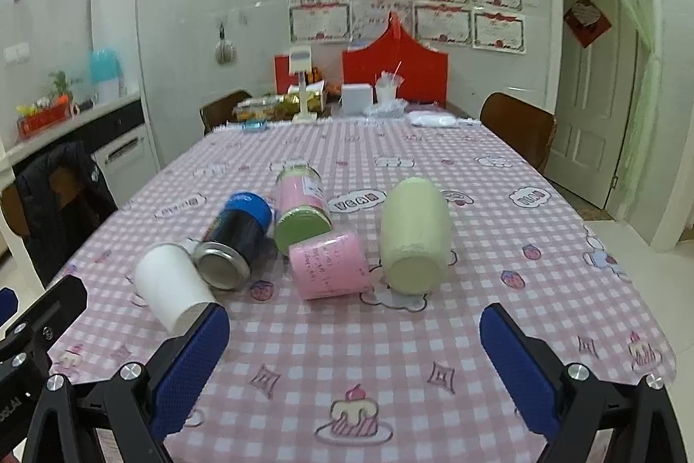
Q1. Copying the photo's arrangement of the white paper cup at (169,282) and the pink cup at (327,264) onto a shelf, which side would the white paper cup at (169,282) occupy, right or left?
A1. Left.

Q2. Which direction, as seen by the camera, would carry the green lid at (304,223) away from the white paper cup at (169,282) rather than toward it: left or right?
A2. Right.

